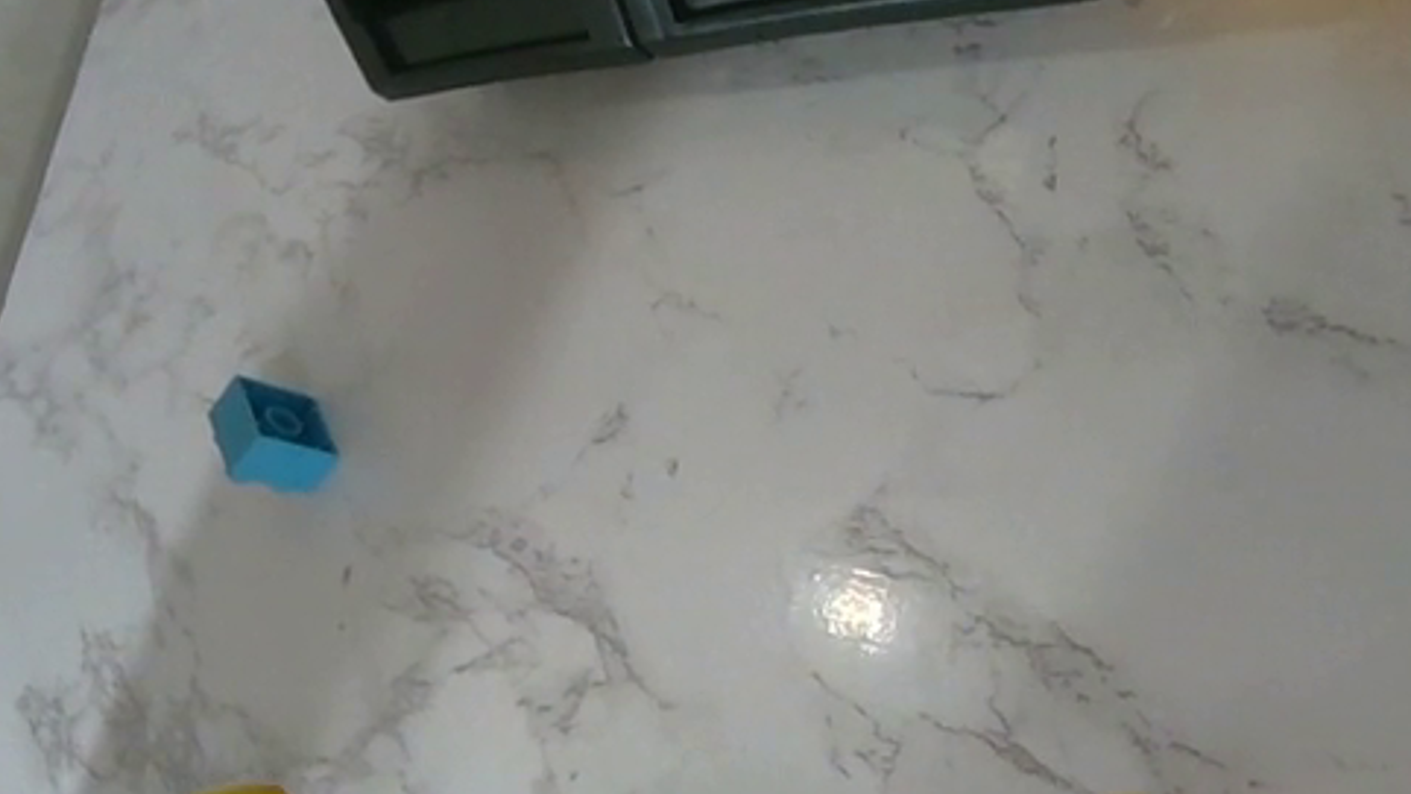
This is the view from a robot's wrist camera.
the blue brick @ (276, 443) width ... 4.1 centimetres.
